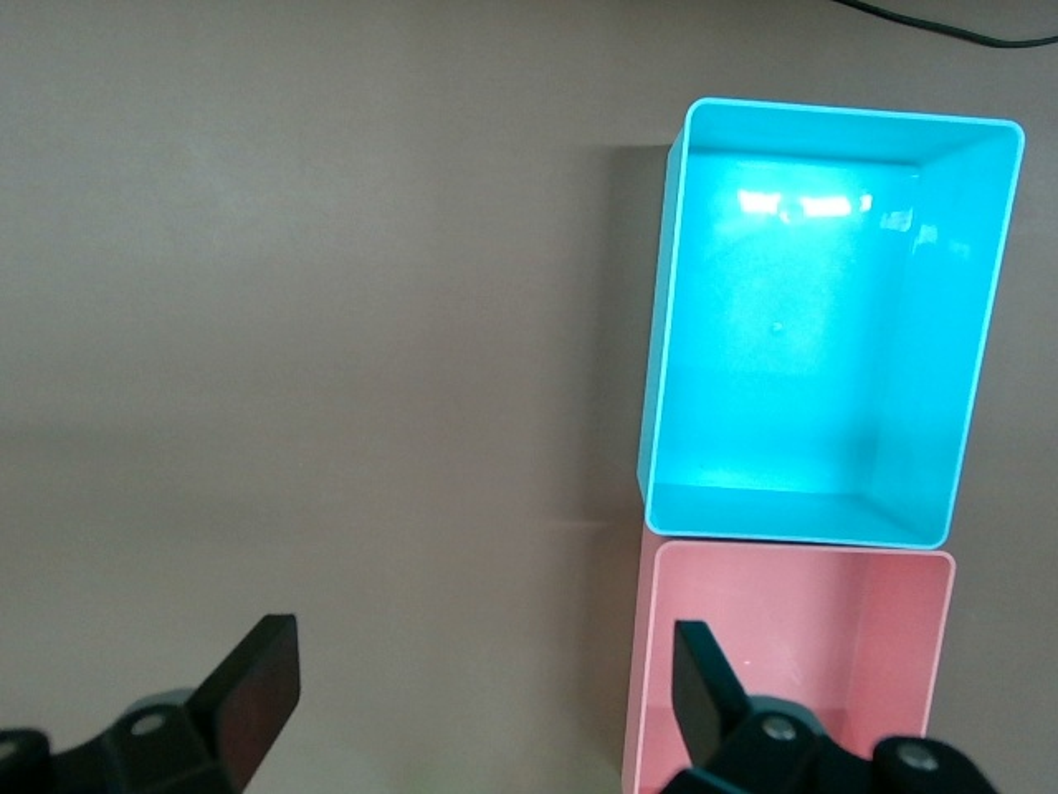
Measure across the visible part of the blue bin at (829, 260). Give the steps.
Physical size ≈ 32.1 cm
Edges: (807, 540), (849, 109)
Apparent size = √((849 − 807)² + (540 − 109)²) = 433 px
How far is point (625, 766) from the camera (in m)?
0.610
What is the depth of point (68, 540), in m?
0.600
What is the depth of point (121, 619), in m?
0.615
